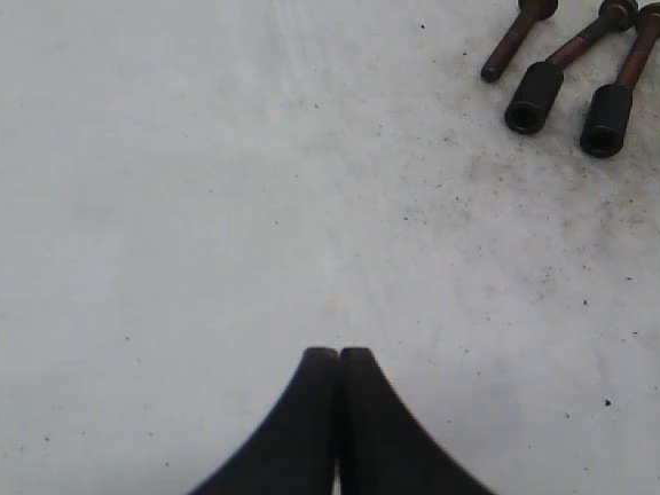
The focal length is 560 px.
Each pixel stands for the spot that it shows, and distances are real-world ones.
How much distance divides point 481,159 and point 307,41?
0.098 m

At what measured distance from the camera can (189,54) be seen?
24.6 cm

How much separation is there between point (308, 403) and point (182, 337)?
0.100 metres

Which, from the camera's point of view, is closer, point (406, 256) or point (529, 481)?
point (529, 481)

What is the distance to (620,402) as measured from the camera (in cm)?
19.9

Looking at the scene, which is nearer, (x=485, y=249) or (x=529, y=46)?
(x=485, y=249)

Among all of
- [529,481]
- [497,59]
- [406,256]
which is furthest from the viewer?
[497,59]

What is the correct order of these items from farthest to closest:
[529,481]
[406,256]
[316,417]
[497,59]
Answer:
[497,59], [406,256], [529,481], [316,417]

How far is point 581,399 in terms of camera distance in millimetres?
197

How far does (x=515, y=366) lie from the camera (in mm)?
199

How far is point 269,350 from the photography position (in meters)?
0.185

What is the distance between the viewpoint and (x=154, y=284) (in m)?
0.189

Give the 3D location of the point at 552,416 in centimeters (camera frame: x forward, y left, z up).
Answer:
(19.2, -7.4, -5.6)

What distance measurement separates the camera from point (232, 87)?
0.241 metres

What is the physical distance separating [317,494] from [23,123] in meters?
0.198

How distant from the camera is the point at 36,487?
6.07 inches

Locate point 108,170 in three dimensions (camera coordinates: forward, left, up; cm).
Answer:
(20.8, 8.2, 2.9)

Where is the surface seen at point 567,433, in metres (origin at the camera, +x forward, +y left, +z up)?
(0.190, -0.078, -0.061)

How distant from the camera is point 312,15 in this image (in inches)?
10.81

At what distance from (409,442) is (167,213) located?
0.481ft

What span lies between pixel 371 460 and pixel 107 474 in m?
0.111

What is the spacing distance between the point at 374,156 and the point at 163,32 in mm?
110

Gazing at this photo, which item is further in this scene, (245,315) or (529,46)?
(529,46)
